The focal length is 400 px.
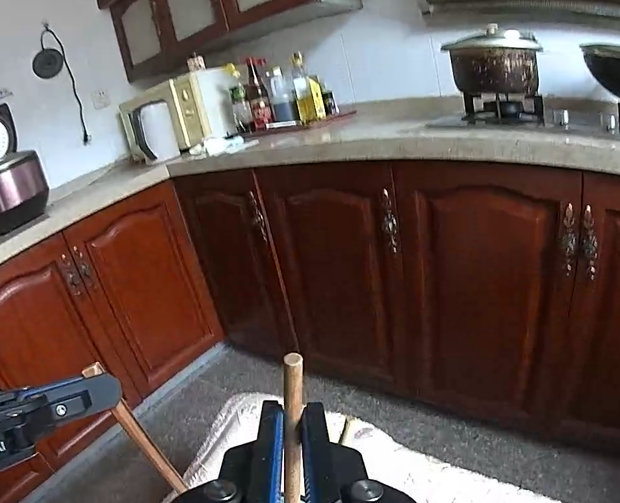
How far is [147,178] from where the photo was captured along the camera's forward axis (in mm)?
1233

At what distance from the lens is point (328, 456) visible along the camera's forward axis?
0.088 metres

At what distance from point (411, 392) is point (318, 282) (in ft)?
1.399

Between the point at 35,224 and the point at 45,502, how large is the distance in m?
0.942

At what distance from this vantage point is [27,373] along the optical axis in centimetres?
92.7

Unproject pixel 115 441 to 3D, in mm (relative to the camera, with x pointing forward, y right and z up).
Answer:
(1197, -705, -669)

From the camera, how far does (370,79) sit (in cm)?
135.3

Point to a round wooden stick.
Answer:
(292, 473)

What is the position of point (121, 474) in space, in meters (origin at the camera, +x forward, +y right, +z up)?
(1.060, -0.626, -0.722)

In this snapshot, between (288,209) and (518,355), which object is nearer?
(518,355)

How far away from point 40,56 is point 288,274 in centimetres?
144.9

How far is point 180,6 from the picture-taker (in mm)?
1304

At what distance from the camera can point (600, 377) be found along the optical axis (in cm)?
70.5

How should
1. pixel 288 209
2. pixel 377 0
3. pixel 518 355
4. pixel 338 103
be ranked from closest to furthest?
pixel 518 355
pixel 288 209
pixel 377 0
pixel 338 103

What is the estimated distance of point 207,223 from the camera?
4.296 ft

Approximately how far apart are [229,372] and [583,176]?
1.346m

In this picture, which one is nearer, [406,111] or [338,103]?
[406,111]

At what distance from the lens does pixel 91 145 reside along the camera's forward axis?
5.113 feet
